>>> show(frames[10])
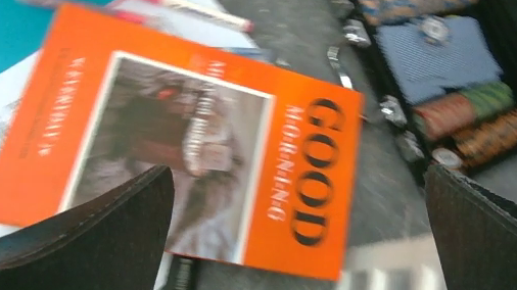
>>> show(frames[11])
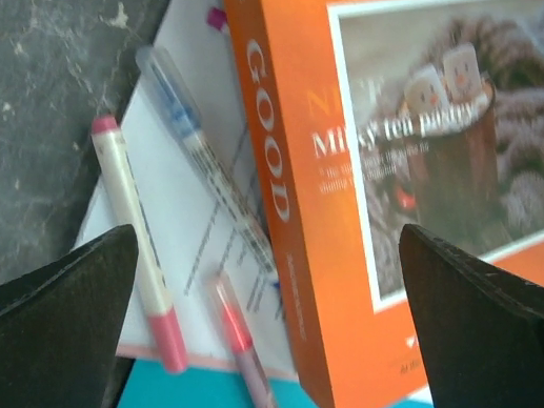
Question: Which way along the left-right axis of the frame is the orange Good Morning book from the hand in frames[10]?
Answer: left

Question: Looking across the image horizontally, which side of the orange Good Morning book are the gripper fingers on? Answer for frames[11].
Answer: left

